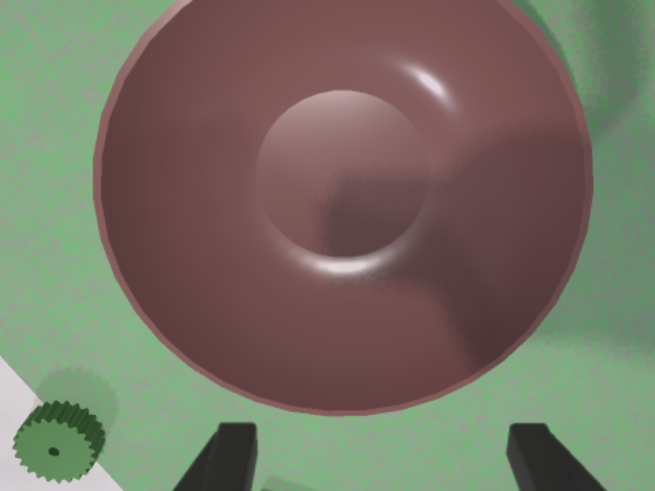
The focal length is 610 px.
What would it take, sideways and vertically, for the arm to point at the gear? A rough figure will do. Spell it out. Fifteen centimetres to the left, then twelve centimetres down.
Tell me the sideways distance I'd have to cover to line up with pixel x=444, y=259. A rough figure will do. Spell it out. Four centimetres to the right.
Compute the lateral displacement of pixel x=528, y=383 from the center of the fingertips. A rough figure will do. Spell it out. Nine centimetres to the right.
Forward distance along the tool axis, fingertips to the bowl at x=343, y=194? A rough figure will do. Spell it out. Sixteen centimetres.
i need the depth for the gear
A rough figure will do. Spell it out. Thirty-one centimetres.
